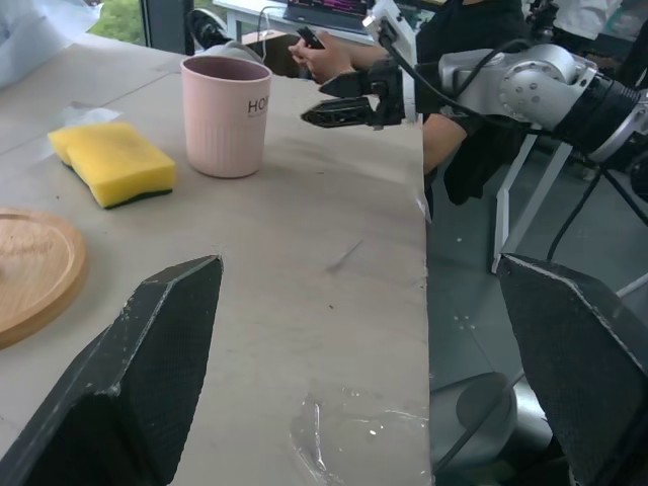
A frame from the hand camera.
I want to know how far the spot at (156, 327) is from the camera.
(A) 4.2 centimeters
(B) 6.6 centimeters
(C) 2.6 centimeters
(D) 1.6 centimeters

(B) 6.6 centimeters

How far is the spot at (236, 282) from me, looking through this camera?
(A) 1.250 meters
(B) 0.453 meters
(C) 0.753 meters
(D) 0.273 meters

(D) 0.273 meters

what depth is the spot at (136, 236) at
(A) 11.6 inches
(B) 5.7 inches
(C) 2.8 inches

(A) 11.6 inches

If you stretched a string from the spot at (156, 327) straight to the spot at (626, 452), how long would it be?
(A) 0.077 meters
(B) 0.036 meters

(A) 0.077 meters

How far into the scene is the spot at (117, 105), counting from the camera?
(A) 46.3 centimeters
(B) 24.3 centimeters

(A) 46.3 centimeters

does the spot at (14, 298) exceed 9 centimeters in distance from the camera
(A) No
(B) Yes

(B) Yes

